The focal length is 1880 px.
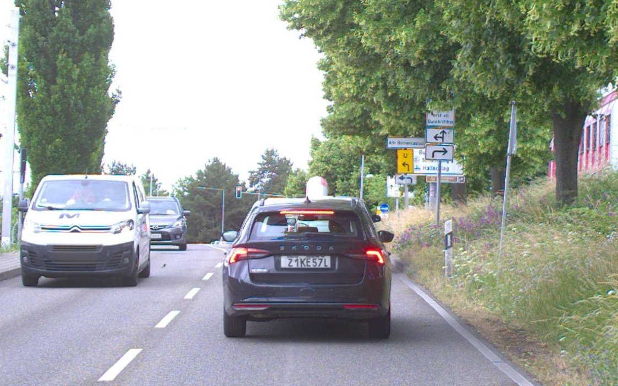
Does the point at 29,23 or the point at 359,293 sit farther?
the point at 29,23

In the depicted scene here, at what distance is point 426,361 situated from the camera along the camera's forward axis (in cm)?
1735

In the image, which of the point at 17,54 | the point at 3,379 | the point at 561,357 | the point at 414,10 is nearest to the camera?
the point at 3,379

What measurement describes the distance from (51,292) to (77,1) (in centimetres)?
3542

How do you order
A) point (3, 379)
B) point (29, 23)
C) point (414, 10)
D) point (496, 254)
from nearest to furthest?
point (3, 379), point (496, 254), point (414, 10), point (29, 23)

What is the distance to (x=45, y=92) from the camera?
63.5 metres

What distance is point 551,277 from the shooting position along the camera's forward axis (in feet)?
78.5

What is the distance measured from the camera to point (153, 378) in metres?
15.6

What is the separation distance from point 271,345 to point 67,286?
11824 mm

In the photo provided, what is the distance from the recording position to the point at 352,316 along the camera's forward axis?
18434 millimetres

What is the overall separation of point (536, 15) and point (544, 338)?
13.3 ft

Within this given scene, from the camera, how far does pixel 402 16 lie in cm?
3289

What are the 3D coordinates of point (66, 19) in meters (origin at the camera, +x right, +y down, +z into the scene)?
(-8.08, -5.75, 63.10)

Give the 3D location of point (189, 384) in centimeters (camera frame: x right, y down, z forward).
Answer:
(-96, 152, 1511)

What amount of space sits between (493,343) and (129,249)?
12417mm

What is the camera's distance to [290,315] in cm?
1842

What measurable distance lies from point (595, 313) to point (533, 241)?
11.2 metres

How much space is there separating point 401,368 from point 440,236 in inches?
826

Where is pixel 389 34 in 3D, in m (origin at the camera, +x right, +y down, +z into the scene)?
(1.42, -2.76, 33.13)

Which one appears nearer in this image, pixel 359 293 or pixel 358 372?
pixel 358 372

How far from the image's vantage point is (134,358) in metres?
17.2

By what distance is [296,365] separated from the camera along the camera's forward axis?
16816mm

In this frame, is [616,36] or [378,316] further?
[378,316]
